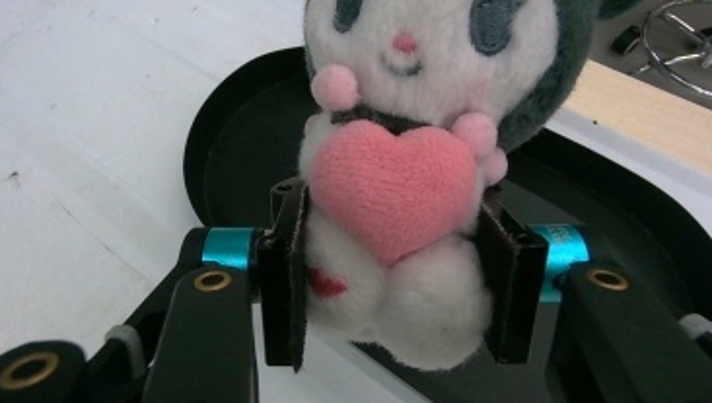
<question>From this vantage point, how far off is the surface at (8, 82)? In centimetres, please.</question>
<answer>about 30.5 cm</answer>
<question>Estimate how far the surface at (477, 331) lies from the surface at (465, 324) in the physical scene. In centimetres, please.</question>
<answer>about 0.4 cm</answer>
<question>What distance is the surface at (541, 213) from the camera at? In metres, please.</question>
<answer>about 0.246 m</answer>
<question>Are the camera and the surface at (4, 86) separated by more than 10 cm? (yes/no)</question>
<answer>yes</answer>
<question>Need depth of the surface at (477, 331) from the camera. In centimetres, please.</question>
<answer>about 8.5 cm</answer>
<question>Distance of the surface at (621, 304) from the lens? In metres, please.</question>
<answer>about 0.066 m</answer>
